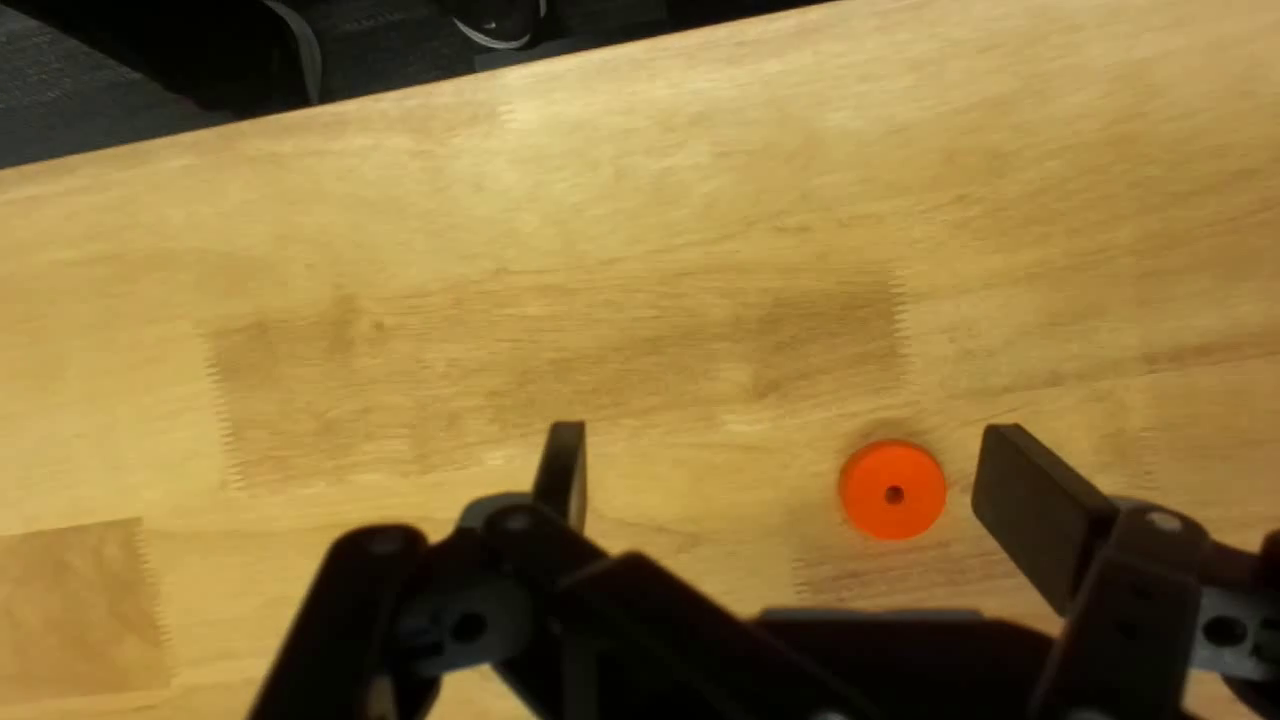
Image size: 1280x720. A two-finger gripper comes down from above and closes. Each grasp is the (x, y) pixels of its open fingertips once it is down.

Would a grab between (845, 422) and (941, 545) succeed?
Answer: Yes

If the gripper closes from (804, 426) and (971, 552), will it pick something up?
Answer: Yes

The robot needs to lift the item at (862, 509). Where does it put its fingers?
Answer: [[826, 531], [956, 440]]

